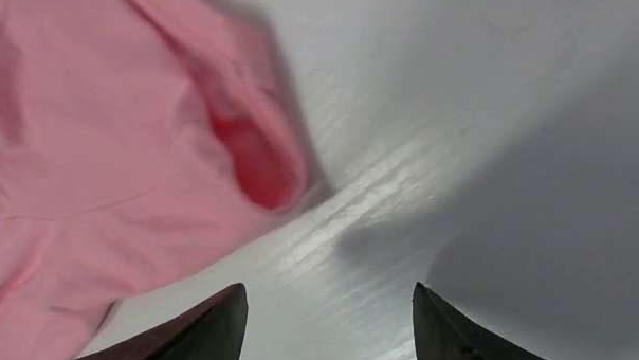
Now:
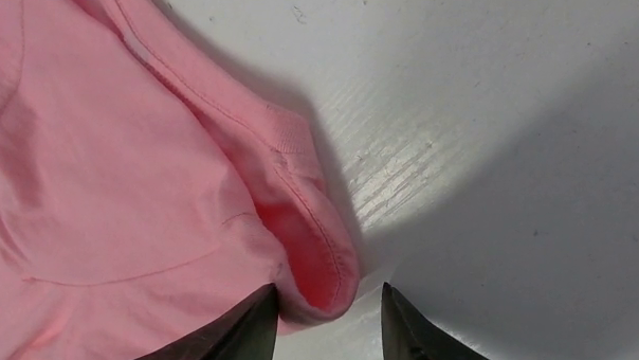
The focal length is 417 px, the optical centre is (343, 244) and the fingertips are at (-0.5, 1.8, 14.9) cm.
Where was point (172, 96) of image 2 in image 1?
[147, 21]
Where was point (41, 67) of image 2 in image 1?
[27, 3]
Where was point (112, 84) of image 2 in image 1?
[93, 11]
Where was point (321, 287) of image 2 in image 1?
[271, 196]
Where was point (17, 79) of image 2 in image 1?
[4, 15]
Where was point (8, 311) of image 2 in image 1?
out of view
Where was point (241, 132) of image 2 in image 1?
[207, 53]
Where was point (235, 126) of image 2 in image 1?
[201, 45]
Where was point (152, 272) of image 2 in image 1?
[125, 198]
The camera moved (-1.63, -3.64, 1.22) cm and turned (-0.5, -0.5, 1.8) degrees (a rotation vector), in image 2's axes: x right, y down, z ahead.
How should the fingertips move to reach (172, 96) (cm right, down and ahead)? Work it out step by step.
Same point in image 1: (147, 21)
Lens distortion: small
With the camera's turn undone = (147, 21) rotated by (0.5, 0.5, -1.8) degrees = (144, 23)
Disparity in y = 23 - 96 = -73 px
Pixels from centre = 23 - 244 = -221 px
Depth = (focal length × move down - pixels from centre × move ahead) / disparity = (417 × (-3.64) - (-221) × 1.22) / (-73) = (-1517.88 - (-269.62)) / (-73) = -1248.26 / (-73) = 17.1 cm
Right of the camera = (x - centre x) × depth / focal length = (172 - 343) × 17.1 / 417 = -7.0 cm
Down from the camera = (y - centre y) × depth / focal length = (96 - 244) × 17.1 / 417 = -6.1 cm
From the fingertips = (right, down, depth) - fingertips = (-7.0, -6.1, 17.1) - (-0.5, 1.8, 14.9) = (-6.5, -7.9, 2.2) cm
Between the fingers? no
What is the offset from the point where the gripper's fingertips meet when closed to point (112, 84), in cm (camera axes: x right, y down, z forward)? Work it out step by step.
Same point in image 1: (93, 11)
Lens distortion: small
With the camera's turn undone = (93, 11) rotated by (0.5, 0.5, -1.8) degrees = (89, 15)
Disparity in y = 15 - 84 = -69 px
Pixels from centre = 15 - 244 = -229 px
Depth = (focal length × move down - pixels from centre × move ahead) / disparity = (417 × (-3.64) - (-229) × 1.22) / (-69) = (-1517.88 - (-279.38)) / (-69) = -1238.5 / (-69) = 17.9 cm
Right of the camera ≈ -10.0 cm
Down from the camera ≈ -7.0 cm
From the fingertips = (right, down, depth) - fingertips = (-10.0, -7.0, 17.9) - (-0.5, 1.8, 14.9) = (-9.5, -8.8, 3.0) cm
Between the fingers? no
